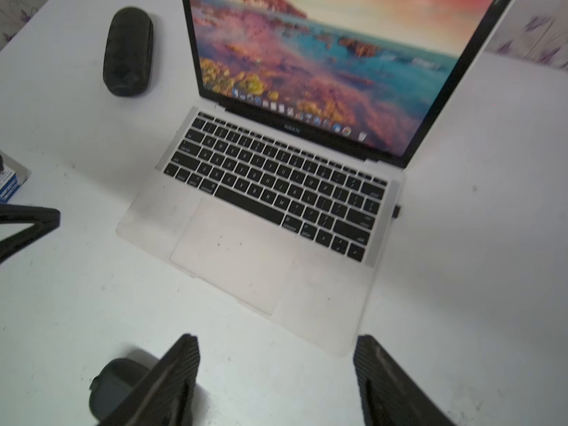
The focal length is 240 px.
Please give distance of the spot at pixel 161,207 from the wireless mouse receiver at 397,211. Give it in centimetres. Roughly 29.4 cm.
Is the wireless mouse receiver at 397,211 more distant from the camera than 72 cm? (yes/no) No.
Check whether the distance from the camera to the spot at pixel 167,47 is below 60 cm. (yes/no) Yes.
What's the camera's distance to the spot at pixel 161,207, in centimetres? Roughly 30.3 cm.
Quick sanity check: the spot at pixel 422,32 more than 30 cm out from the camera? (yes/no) No.
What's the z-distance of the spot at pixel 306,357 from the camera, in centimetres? Roughly 25.1 cm.
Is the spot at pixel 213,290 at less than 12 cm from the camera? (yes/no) No.
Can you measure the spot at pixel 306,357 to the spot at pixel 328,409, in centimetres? Roughly 4.6 cm.
